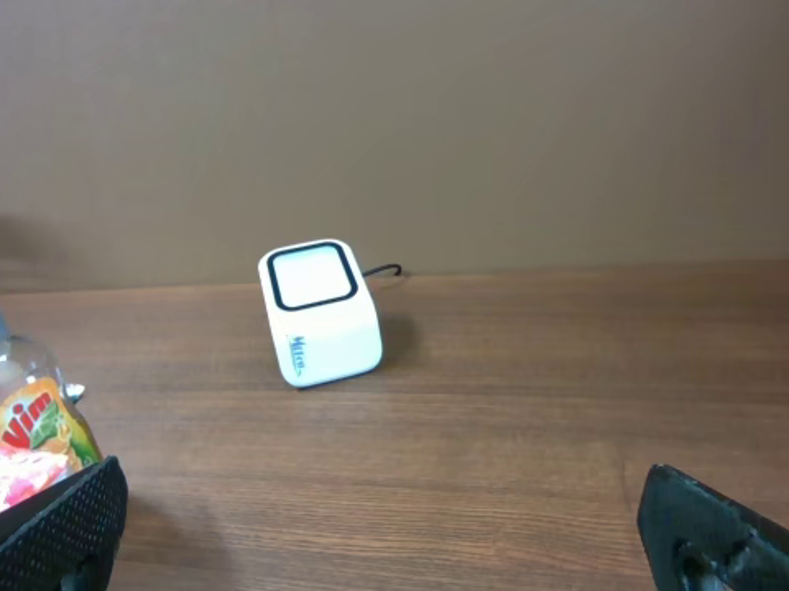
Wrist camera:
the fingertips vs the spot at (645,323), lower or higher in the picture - Lower.
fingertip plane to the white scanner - 34.7 centimetres.
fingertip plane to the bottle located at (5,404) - 16.1 centimetres.
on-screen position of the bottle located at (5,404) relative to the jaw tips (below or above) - Above.
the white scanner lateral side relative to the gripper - Left.
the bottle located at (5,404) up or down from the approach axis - Down.
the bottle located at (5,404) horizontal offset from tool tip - 20.5 centimetres left.
